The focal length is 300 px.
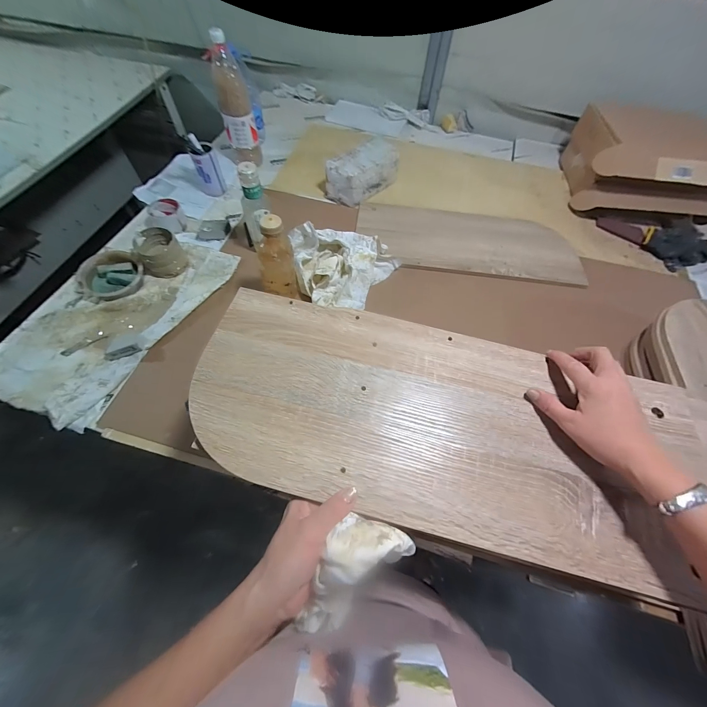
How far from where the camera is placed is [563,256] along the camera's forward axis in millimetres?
824

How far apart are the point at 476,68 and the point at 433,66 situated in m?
0.14

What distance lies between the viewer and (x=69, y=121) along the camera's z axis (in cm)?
104.5

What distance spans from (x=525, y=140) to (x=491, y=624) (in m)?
1.87

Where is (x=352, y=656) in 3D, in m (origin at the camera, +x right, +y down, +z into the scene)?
(-0.001, 0.233, 0.232)

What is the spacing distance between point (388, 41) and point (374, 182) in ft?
1.99

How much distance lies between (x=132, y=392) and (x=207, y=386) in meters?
0.36

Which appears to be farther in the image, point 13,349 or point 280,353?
point 13,349

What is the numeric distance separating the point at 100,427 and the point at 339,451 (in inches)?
19.97

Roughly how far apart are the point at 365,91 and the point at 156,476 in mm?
1823

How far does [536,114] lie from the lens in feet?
3.46

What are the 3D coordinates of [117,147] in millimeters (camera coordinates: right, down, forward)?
(-1164, -1017, 1486)

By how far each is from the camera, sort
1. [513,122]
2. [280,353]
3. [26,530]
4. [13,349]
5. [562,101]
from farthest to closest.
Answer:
[26,530], [513,122], [562,101], [13,349], [280,353]

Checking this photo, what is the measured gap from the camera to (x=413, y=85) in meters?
1.10

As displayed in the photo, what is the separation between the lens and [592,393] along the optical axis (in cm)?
32.4

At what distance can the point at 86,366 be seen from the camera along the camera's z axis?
2.014 ft

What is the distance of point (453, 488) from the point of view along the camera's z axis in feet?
1.03

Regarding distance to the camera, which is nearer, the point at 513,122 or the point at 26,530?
the point at 513,122

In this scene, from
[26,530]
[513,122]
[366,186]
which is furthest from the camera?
[26,530]

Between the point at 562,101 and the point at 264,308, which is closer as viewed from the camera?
the point at 264,308

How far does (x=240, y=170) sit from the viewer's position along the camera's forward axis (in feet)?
2.00

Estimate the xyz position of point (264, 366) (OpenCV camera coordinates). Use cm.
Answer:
(-10.9, 1.6, 36.7)

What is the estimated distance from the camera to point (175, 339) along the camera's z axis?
2.121ft
